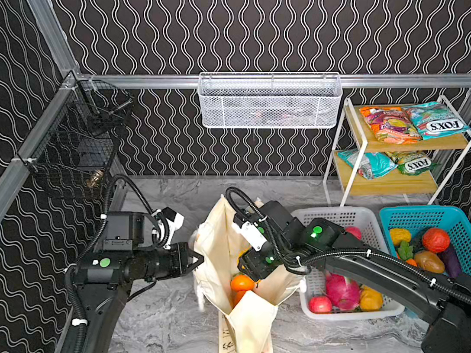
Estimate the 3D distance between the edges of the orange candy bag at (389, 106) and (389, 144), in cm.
13.1
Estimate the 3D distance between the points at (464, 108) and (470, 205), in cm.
30.7
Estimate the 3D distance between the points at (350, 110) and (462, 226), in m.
0.492
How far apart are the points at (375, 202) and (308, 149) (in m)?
0.305
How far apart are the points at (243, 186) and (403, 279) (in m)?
0.800
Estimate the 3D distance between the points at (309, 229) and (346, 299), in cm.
37.1
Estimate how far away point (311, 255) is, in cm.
53.3
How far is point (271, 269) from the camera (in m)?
0.695
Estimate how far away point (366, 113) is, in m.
0.889
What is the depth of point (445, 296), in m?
0.457
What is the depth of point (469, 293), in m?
0.458
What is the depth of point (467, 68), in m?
0.939
